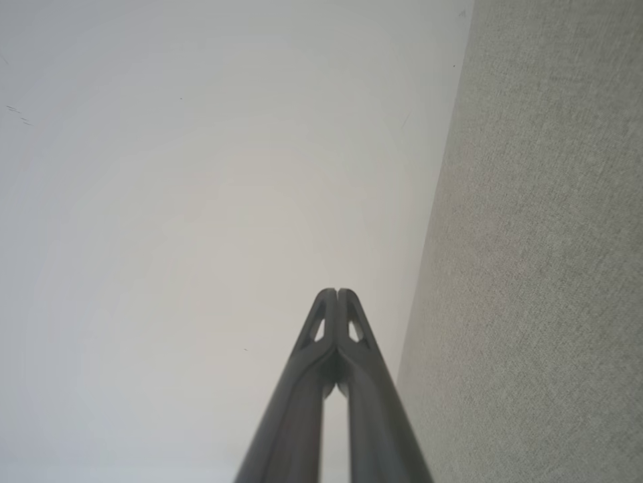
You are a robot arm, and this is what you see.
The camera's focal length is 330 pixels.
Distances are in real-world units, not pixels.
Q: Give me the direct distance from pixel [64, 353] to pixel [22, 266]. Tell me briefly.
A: That's roughly 8 inches.
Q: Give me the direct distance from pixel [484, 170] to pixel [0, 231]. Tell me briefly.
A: That's roughly 28 inches.
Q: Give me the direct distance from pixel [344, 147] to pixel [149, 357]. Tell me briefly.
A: That's roughly 22 inches.
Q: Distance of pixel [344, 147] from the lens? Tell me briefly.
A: 20 inches.
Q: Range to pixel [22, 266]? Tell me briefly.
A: Depth: 22 inches.
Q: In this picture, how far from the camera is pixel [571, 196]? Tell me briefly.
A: Pixel [571, 196] sits about 6 inches away.
